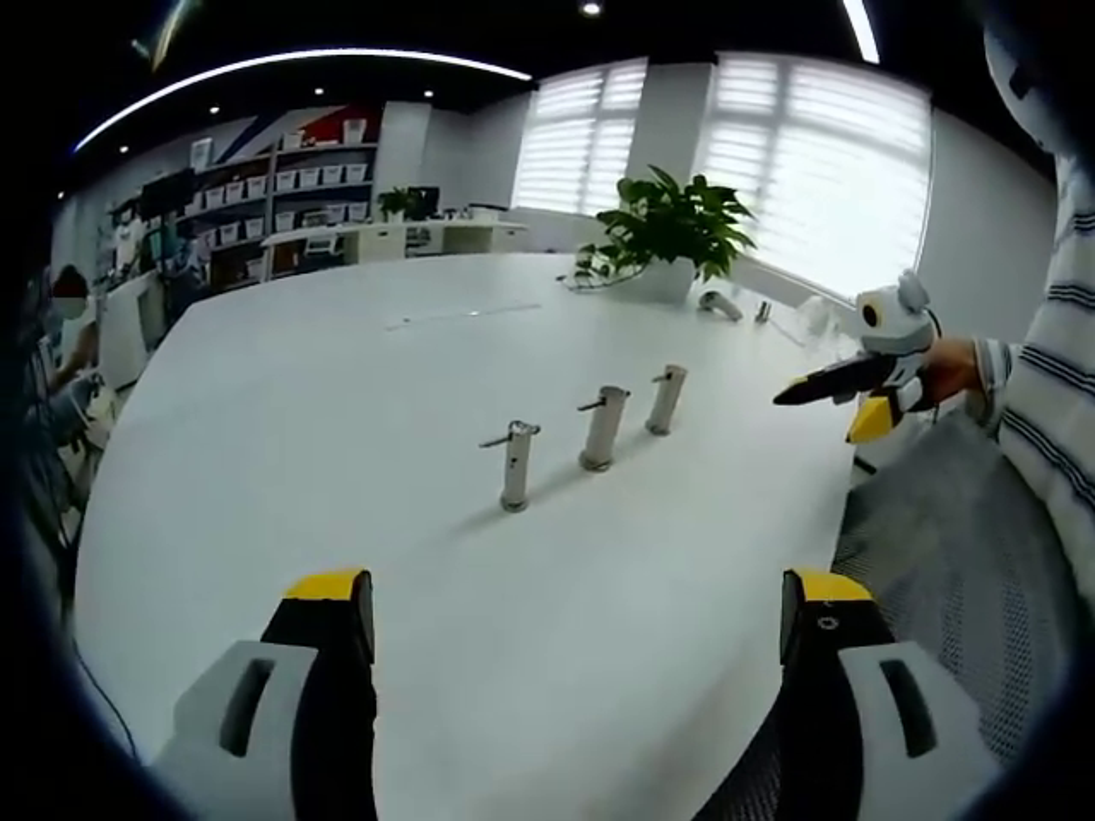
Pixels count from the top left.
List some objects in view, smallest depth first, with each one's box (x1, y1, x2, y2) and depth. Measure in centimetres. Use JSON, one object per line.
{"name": "white desk", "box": [75, 255, 854, 821], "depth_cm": 23.3}
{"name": "green potted plant", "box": [575, 166, 755, 303], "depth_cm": 77.8}
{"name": "green potted plant", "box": [378, 188, 416, 222], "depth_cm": 256.6}
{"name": "white window blind", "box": [513, 60, 647, 216], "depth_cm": 278.0}
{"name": "white storage bin", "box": [346, 164, 368, 183], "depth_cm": 333.0}
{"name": "white storage bin", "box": [347, 204, 368, 222], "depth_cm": 365.1}

